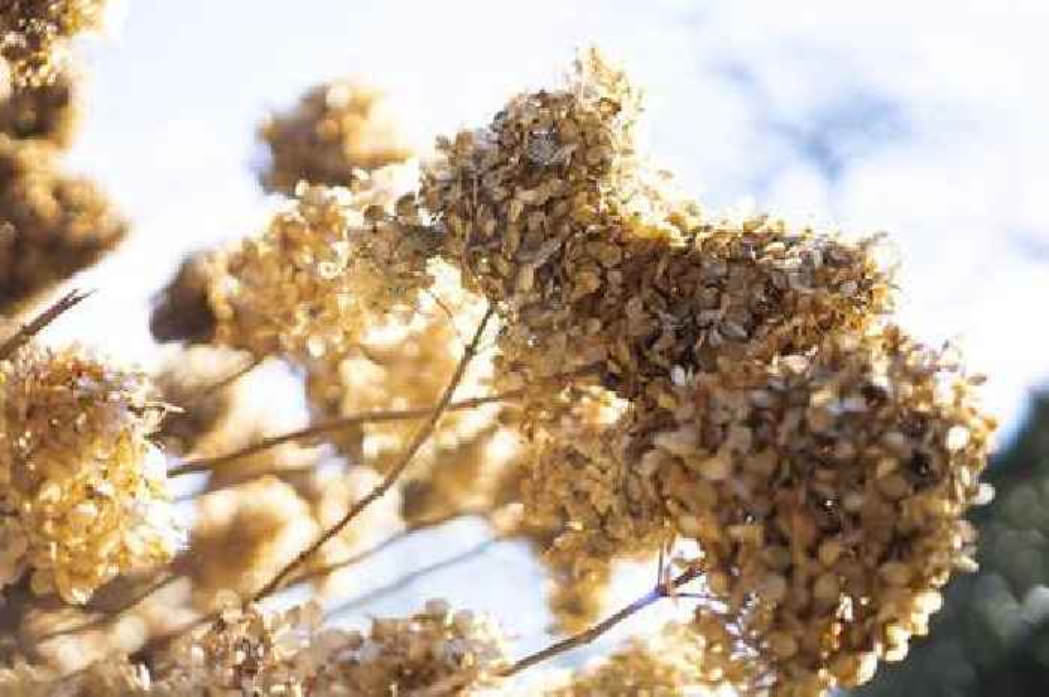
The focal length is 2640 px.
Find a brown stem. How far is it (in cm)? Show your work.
Location: (333, 429)
Opposite edges: (168, 471), (522, 390)
Size in pixels = √((522 − 168)² + (471 − 390)²) = 363 px
Real size ≈ 18.5 cm
Depth = focal length × real size / size in pixels = 2640 × 18.5 / 363 = 134.5 cm
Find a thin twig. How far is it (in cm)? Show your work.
Location: (393, 472)
Opposite edges: (261, 598), (492, 308)
Size in pixels = √((492 − 261)² + (598 − 308)²) = 371 px
Real size ≈ 17.8 cm
Depth = focal length × real size / size in pixels = 2640 × 17.8 / 371 = 126.7 cm
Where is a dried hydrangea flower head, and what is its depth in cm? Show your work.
Location: (628, 249)
Opposite edges: (426, 173), (862, 326)
Size in pixels = √((862 − 426)² + (326 − 173)²) = 462 px
Real size ≈ 21.1 cm
Depth = focal length × real size / size in pixels = 2640 × 21.1 / 462 = 120.6 cm
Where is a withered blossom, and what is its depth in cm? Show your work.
Location: (331, 137)
Opposite edges: (270, 158), (396, 117)
Size in pixels = √((396 − 270)² + (158 − 117)²) = 133 px
Real size ≈ 7.9 cm
Depth = focal length × real size / size in pixels = 2640 × 7.9 / 133 = 156.8 cm
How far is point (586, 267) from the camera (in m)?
1.197
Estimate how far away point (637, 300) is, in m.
1.188
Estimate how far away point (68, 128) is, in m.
1.505
